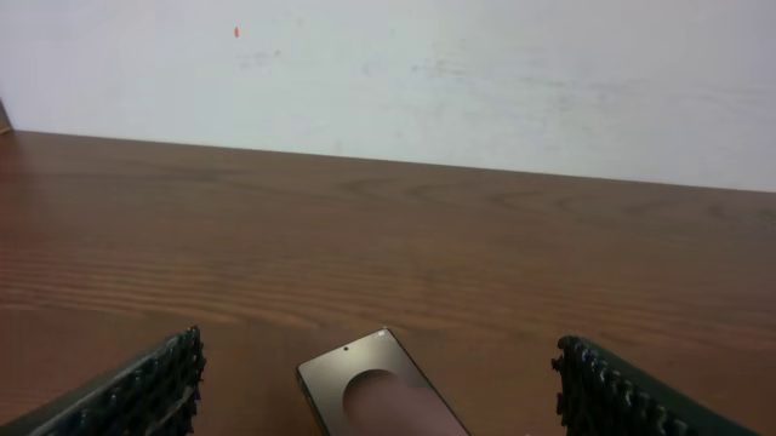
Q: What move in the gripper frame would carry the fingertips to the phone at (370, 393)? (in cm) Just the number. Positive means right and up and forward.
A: -1.4, -15.5, 11.9
